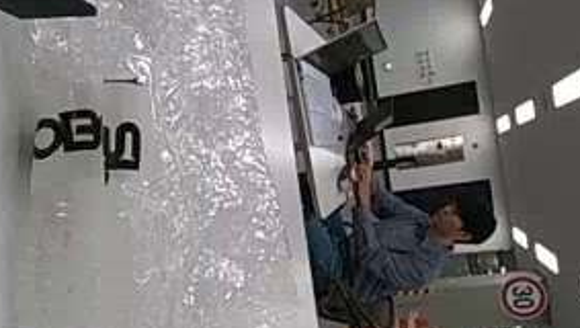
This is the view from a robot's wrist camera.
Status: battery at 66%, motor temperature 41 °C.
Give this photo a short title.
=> Person working at a desk, seen sideways
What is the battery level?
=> 66%
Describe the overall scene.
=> The picture is turned on its side and shows a bright indoor room with ceiling lights. A shiny, crinkled clear covering lies over a pale surface in the foreground, with some black characters on white near it. Beyond it, a dark-haired person in a blue-grey shirt sits at a desk with a laptop.
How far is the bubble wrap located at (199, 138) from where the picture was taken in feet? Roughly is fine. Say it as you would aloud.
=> One foot.
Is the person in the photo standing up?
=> No, the person is sitting.
